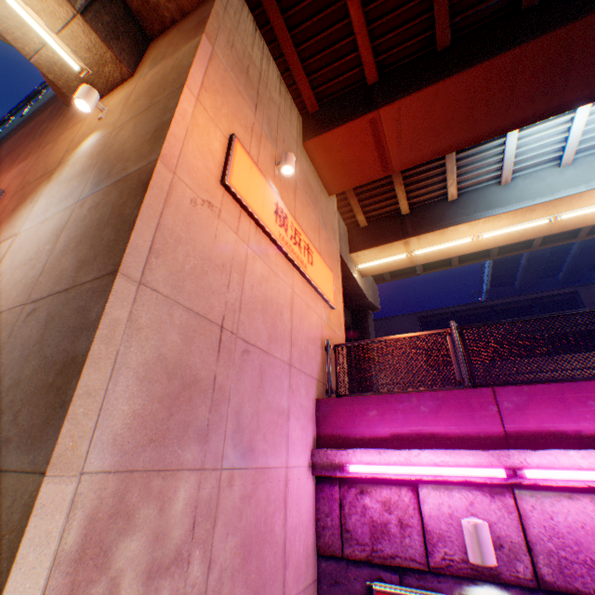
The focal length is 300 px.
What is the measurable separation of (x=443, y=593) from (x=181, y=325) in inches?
186

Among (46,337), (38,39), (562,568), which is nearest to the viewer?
(46,337)

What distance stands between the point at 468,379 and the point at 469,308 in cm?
2286

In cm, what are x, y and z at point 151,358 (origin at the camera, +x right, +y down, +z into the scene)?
(-133, 55, 270)

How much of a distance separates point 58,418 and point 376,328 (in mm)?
27175

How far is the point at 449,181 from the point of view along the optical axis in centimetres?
1088

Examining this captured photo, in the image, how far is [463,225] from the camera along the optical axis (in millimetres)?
11102

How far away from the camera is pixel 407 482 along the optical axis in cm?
448

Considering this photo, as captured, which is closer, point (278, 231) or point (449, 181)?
point (278, 231)

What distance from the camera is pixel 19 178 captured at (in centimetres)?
632

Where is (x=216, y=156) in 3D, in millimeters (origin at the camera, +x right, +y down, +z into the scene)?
(-1181, -2045, 4320)

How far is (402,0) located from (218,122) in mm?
6128

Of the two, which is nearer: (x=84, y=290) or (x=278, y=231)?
(x=84, y=290)

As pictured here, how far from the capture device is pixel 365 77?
7969 millimetres

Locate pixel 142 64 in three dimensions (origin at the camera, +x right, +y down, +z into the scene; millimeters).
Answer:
(-2998, -4510, 5762)

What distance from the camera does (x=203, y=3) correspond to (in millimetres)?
5664

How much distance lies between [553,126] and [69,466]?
45.2ft

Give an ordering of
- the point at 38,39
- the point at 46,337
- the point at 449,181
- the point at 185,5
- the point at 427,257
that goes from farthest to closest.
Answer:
the point at 427,257 > the point at 449,181 > the point at 185,5 > the point at 38,39 > the point at 46,337

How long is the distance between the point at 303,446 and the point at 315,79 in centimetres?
931

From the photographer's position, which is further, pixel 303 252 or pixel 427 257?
pixel 427 257

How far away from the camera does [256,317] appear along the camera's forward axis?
14.5 feet

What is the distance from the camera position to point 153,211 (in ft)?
10.1

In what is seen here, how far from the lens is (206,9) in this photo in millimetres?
5355
